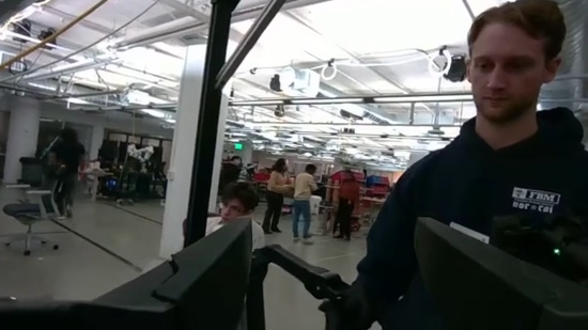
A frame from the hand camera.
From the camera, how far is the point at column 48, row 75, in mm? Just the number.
5445
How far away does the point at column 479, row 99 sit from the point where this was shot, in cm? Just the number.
61.5
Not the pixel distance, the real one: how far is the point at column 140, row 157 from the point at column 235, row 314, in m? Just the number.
6.156
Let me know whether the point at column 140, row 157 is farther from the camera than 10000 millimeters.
no
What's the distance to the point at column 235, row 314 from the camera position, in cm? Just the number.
8.8
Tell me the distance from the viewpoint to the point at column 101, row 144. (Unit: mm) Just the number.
5648
